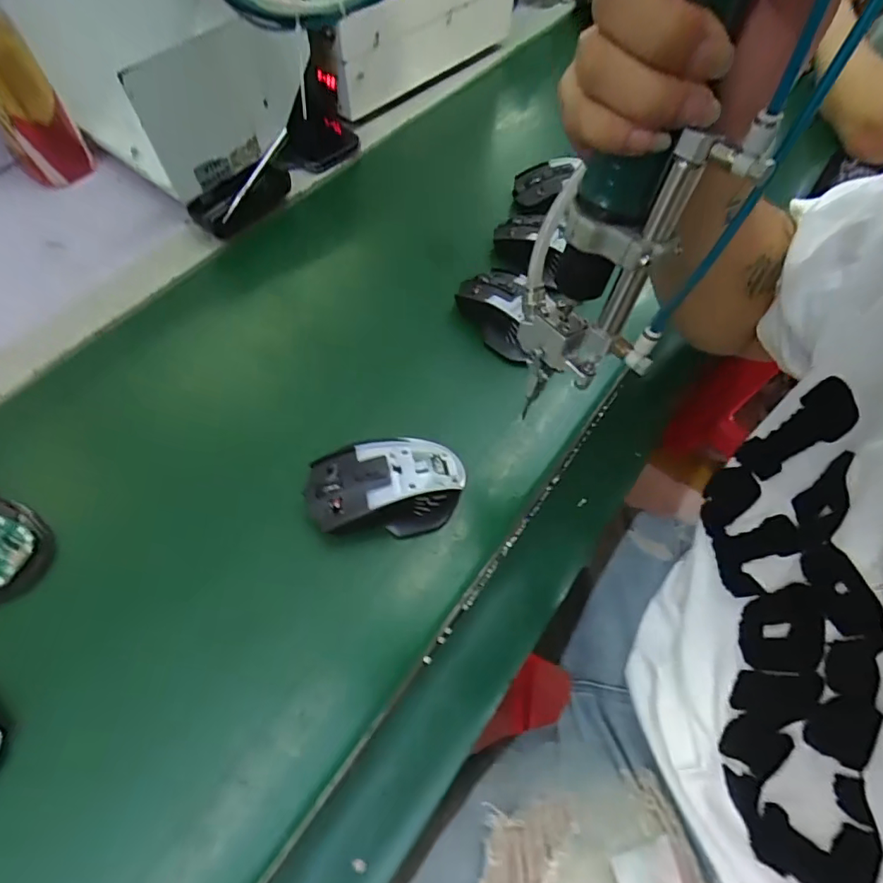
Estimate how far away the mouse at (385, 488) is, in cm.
37.9
